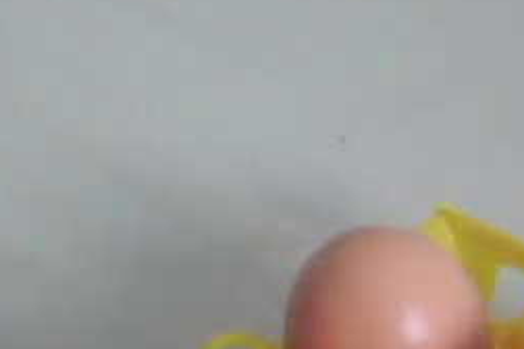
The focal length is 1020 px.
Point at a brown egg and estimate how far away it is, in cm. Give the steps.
Position in the image: (387, 335)
Edges: (285, 339), (491, 339)
Apparent size = 491 - 285 = 206 px
Actual size ≈ 4.0 cm
Depth = focal length * actual size / apparent size = 1020 * 4.0 / 206 = 19.8 cm
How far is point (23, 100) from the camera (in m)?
0.389
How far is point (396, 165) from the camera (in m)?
0.324
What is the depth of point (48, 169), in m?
0.359
